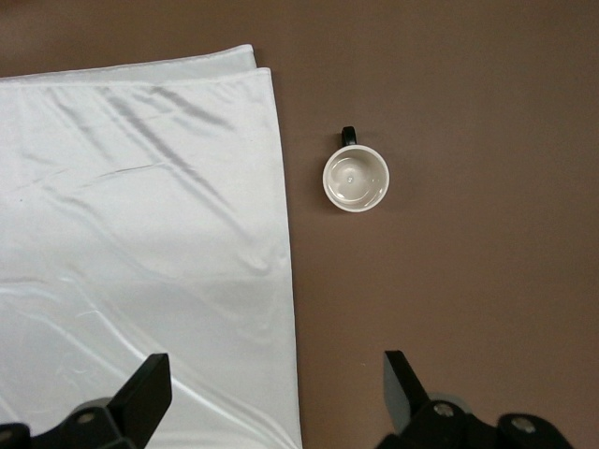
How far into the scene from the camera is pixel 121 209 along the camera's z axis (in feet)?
1.889

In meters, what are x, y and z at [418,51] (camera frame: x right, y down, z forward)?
(0.175, -0.260, 0.537)

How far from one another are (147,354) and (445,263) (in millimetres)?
503

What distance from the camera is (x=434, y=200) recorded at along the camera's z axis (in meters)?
0.558

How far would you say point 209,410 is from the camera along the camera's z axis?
596mm

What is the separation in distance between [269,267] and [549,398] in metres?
0.503

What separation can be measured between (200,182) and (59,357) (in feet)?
1.246

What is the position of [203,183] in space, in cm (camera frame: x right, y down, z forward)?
(-15.4, -6.6, 56.8)

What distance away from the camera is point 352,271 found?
0.576 meters

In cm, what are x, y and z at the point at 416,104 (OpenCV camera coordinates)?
(17.3, -18.5, 54.7)

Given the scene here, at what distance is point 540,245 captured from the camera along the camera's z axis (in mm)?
556

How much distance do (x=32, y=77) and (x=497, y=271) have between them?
79.6 cm

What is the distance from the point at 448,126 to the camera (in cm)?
54.7

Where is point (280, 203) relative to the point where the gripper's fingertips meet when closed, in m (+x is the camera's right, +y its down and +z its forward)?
(-0.023, -0.095, 0.404)

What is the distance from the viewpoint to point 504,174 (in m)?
0.548

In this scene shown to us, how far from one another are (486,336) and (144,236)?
0.571 metres

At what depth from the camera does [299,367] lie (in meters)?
0.605

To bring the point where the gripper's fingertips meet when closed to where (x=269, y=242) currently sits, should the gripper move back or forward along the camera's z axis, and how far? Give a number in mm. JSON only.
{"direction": "forward", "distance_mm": 406}

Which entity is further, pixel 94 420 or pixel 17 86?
pixel 17 86

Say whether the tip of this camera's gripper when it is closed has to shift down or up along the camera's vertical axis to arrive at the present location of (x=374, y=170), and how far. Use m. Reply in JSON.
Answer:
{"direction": "up", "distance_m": 0.141}

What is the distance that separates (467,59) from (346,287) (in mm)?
391

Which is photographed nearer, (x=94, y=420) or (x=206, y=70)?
(x=94, y=420)

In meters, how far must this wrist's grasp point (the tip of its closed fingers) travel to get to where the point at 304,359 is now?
0.468

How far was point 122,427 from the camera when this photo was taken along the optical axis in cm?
11.0

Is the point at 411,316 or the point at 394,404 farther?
the point at 411,316
